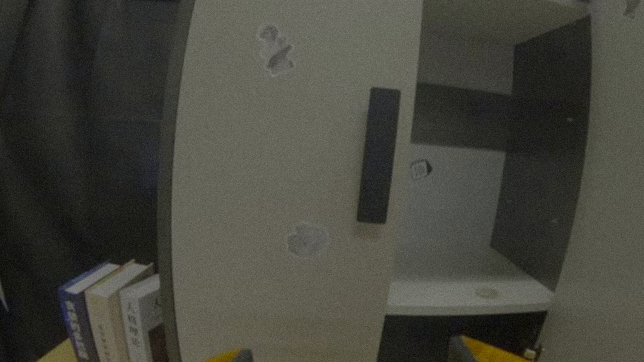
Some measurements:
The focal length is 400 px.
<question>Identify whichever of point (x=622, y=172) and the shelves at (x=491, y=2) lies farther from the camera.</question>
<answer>the shelves at (x=491, y=2)</answer>
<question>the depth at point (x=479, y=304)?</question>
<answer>496 mm</answer>
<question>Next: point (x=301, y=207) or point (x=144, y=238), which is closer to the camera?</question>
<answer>point (x=301, y=207)</answer>
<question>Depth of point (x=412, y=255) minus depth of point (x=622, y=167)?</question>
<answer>360 mm</answer>
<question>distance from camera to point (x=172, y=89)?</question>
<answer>420 mm</answer>
